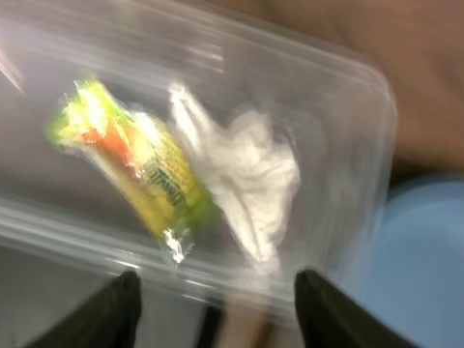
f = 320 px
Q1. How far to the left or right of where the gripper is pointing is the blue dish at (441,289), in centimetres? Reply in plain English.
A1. I need to move sideways to line up with the blue dish at (441,289), and the move is 19.2 cm to the right.

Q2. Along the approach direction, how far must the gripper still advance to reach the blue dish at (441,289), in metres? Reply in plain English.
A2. Only counting the approach direction, the blue dish at (441,289) is forward of the fingertip plane by 0.123 m.

